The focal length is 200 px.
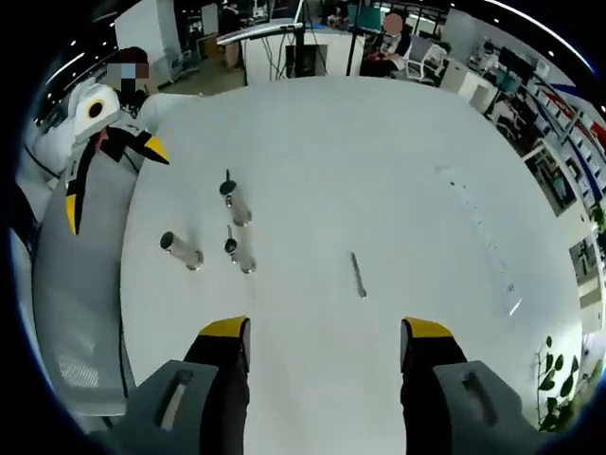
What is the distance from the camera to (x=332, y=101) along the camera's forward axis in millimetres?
394

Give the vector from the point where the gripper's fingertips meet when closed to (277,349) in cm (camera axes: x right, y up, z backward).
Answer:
(-4.2, -5.9, -5.4)

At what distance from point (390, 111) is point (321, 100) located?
6.56 inches

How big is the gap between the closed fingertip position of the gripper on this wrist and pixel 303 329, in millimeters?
77

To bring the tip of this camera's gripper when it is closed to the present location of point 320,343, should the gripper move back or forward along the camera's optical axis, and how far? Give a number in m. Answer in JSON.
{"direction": "forward", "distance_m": 0.058}

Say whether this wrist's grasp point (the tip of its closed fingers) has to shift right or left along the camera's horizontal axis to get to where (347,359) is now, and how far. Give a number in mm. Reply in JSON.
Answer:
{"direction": "right", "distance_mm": 31}

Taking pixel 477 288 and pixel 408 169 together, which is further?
pixel 408 169

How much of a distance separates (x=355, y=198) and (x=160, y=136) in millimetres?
481

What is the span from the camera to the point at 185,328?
178 millimetres

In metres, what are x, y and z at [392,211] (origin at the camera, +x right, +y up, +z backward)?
(0.106, 0.027, -0.260)

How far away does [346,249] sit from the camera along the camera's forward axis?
0.762 ft

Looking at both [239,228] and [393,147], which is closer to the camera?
[239,228]

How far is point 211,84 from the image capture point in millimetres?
2114

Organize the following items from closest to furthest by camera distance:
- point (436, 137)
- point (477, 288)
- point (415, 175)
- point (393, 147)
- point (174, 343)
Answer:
point (174, 343) < point (477, 288) < point (415, 175) < point (393, 147) < point (436, 137)

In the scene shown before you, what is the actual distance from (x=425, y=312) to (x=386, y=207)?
0.148 m

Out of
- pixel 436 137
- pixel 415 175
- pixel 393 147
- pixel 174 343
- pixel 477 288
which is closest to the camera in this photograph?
pixel 174 343

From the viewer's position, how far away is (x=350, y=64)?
1329 mm

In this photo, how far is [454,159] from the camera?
33.2cm

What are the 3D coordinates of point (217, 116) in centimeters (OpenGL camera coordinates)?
(-22.2, 26.4, -36.5)

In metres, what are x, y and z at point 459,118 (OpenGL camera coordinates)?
(0.473, 0.372, -0.449)

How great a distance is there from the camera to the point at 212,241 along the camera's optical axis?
0.754ft

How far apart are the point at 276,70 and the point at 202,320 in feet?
6.710

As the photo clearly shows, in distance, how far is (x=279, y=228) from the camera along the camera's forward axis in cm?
24.1

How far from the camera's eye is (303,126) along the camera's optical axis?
0.340 metres

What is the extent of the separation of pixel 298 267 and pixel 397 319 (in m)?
0.127

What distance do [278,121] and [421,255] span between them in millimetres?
341

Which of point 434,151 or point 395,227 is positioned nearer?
point 395,227
